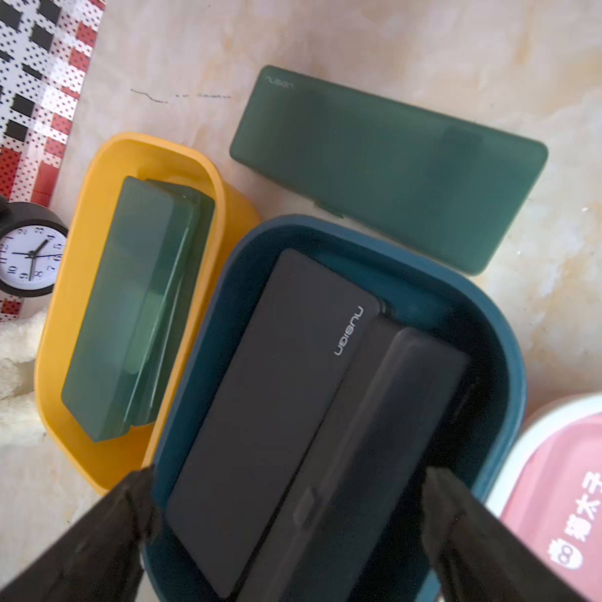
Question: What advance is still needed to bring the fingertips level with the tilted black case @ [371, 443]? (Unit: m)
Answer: 0.051

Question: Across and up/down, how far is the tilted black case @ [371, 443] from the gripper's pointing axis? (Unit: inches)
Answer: 1.6 right, 1.6 down

